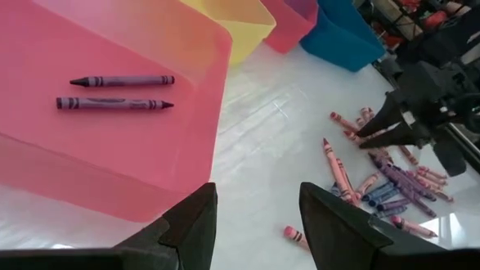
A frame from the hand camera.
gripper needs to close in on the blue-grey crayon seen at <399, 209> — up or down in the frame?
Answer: Down.
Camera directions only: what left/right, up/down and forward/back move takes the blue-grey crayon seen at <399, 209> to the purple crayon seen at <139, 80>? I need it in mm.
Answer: Left 321 mm, up 149 mm, back 123 mm.
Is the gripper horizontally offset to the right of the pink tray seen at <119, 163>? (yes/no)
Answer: Yes.
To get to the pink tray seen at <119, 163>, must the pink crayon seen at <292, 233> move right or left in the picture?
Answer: Left.
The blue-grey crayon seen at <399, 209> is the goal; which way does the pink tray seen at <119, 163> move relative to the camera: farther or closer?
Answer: Farther.
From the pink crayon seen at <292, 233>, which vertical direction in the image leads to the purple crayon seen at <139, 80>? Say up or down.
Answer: Up.
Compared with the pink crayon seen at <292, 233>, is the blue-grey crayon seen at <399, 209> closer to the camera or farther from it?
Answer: Farther.
